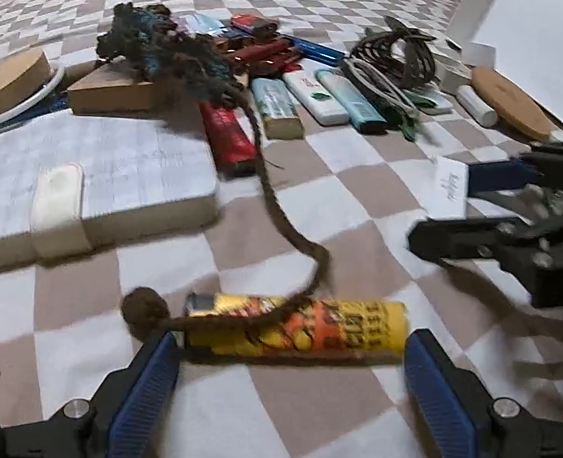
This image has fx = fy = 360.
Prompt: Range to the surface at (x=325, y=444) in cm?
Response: roughly 9.9 cm

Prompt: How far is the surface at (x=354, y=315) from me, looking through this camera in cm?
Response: roughly 12.1 cm

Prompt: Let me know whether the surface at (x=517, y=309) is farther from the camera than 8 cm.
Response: yes

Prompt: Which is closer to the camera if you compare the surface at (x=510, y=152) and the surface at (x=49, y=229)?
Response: the surface at (x=49, y=229)

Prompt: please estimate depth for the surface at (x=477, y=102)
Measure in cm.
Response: roughly 26.9 cm

